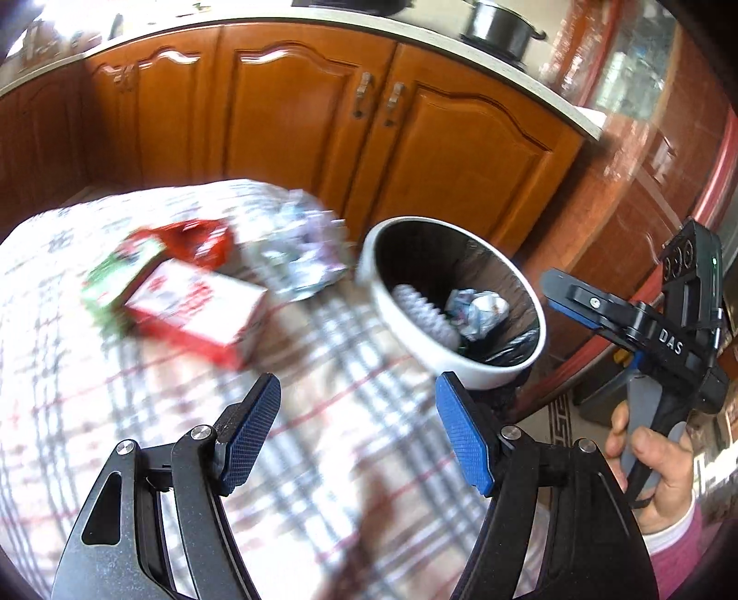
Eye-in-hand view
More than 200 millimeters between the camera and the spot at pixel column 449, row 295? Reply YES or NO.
YES
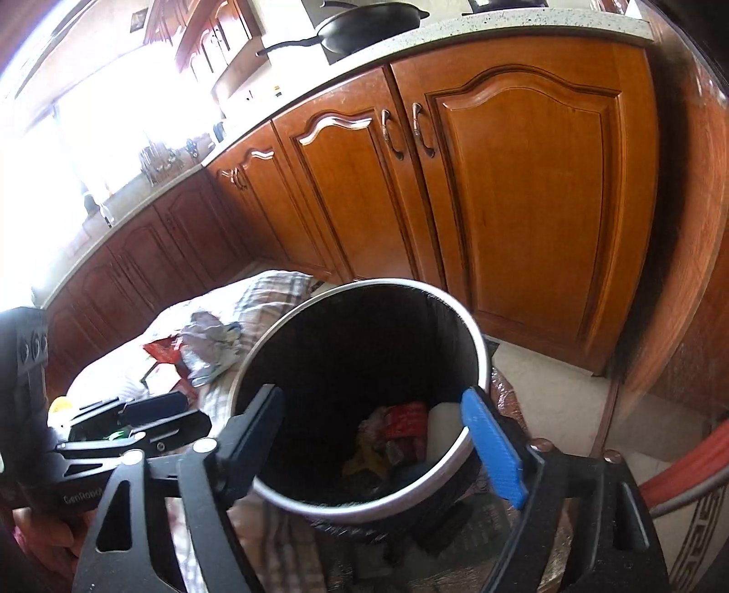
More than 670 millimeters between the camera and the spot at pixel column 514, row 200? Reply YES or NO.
NO
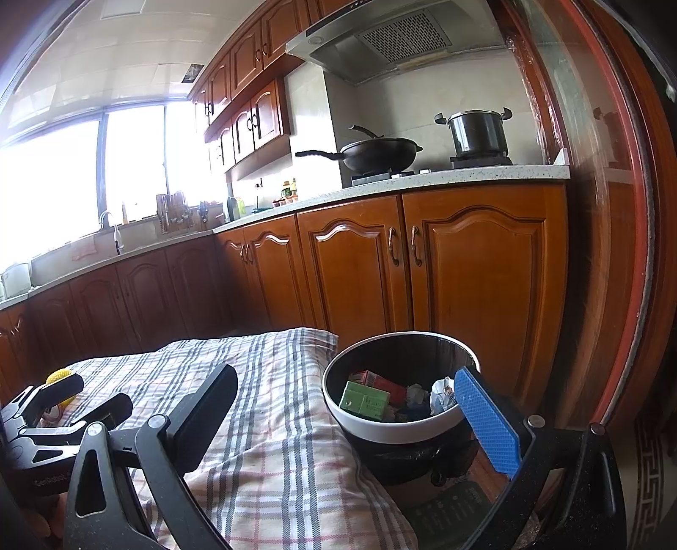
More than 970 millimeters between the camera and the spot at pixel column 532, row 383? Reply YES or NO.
NO
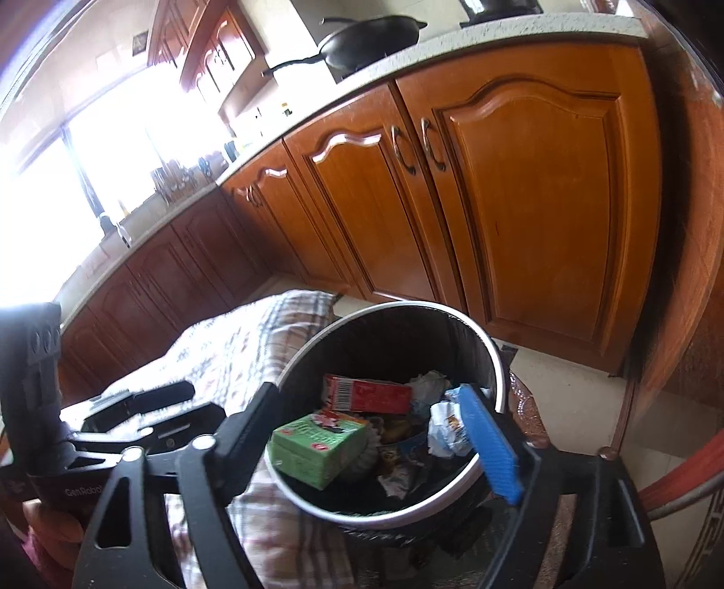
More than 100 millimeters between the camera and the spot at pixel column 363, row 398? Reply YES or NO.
YES
